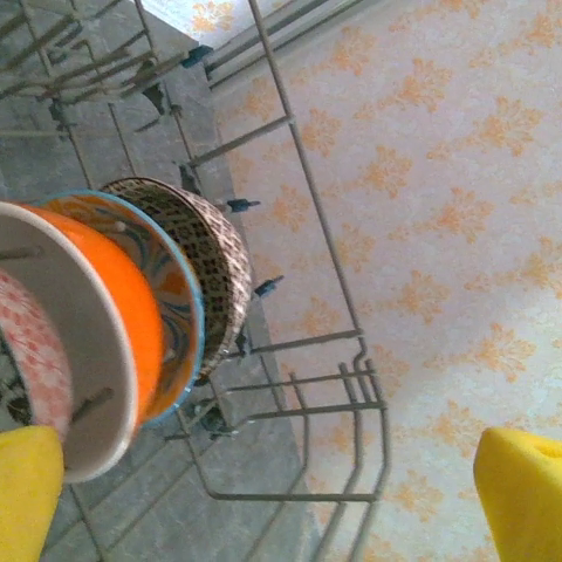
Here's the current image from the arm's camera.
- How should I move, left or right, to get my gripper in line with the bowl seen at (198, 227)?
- That's left.
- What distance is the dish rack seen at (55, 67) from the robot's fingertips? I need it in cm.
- The gap is 35.7 cm.
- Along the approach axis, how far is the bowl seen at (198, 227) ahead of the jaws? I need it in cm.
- 14.3 cm forward.
